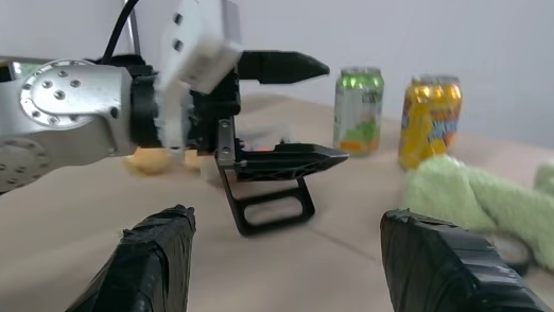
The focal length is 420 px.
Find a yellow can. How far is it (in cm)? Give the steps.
Pixel: (433, 98)
Edge pixels: (403, 119), (456, 125)
Apparent size = √((456 − 403)² + (125 − 119)²) = 53 px
Physical size ≈ 5.4 cm
Distance from the camera = focal length × physical size / apparent size = 420 × 5.4 / 53 = 42.8 cm
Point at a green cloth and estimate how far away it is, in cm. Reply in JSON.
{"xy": [454, 192], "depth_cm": 35.3}
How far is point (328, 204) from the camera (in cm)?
42.5
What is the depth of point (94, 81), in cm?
26.9
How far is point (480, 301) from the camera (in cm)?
6.0
